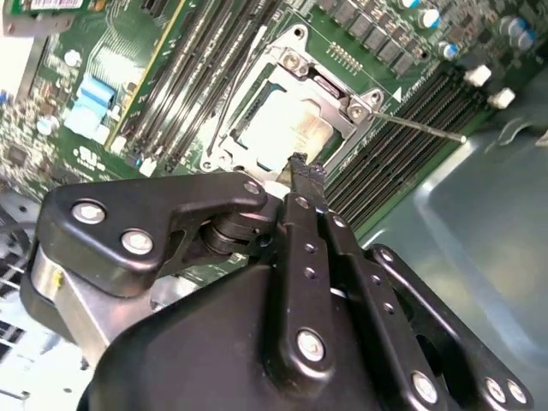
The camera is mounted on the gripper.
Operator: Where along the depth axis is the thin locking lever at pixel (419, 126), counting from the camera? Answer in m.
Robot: The thin locking lever at pixel (419, 126) sits about 0.153 metres away.
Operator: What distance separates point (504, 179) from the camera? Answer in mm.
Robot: I'd estimate 174 millimetres.
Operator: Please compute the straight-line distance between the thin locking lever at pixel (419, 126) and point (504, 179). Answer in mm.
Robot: 62 millimetres
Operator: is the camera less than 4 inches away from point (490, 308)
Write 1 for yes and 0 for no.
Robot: 0
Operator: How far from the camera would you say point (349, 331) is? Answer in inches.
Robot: It's 3.2 inches away.
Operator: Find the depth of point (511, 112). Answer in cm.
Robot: Roughly 18.7 centimetres from the viewpoint.
